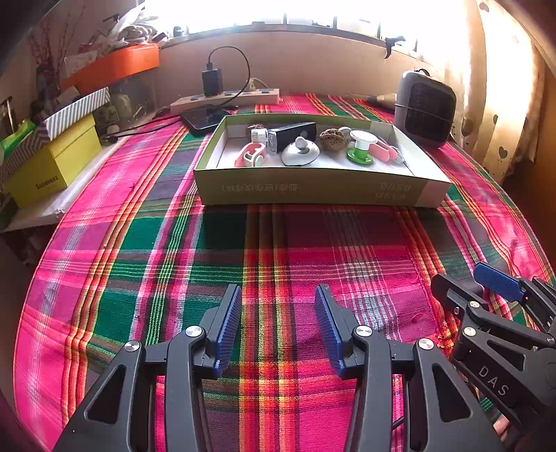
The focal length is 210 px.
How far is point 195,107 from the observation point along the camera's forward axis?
39.9 cm

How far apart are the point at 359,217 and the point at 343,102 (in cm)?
44.8

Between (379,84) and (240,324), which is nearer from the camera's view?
(240,324)

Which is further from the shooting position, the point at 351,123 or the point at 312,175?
the point at 351,123

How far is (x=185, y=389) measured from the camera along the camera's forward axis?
0.049 m

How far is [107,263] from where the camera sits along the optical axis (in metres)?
0.139

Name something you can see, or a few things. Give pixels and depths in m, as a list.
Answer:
- shallow green box (312, 190): 0.169 m
- grey heater (425, 108): 0.250 m
- power strip (226, 99): 0.393 m

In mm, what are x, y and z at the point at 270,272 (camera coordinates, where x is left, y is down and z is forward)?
(5, 24, 139)

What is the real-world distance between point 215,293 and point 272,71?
0.611 meters

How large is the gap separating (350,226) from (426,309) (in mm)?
89

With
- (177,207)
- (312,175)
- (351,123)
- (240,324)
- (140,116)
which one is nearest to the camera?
(240,324)

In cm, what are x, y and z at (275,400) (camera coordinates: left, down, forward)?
(0.1, 8.5, 8.7)

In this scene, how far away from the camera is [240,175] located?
157 mm

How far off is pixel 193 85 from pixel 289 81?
0.923ft

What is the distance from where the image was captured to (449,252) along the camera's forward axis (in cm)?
14.8

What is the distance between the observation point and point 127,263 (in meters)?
0.141

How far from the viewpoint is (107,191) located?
0.207 metres

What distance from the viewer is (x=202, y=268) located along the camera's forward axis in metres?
0.141
